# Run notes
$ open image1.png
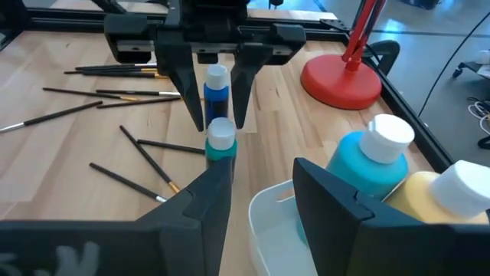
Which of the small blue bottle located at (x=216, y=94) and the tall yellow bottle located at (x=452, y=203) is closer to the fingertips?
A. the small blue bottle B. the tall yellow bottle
B
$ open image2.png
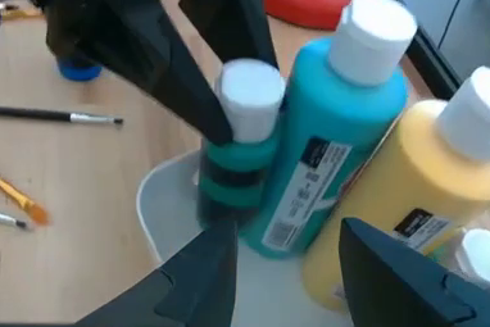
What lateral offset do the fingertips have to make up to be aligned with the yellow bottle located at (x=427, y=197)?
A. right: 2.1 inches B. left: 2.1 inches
A
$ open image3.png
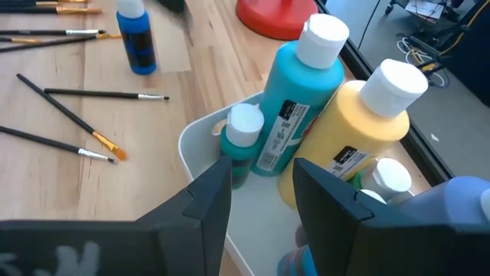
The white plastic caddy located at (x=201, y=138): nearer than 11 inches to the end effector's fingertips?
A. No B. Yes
B
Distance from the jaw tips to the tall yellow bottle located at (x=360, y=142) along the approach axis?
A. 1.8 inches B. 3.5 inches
A
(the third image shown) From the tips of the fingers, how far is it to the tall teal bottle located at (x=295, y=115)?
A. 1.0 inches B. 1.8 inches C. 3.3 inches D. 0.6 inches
C
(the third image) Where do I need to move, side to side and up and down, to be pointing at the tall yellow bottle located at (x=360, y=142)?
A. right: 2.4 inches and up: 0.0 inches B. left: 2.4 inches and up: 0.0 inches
A
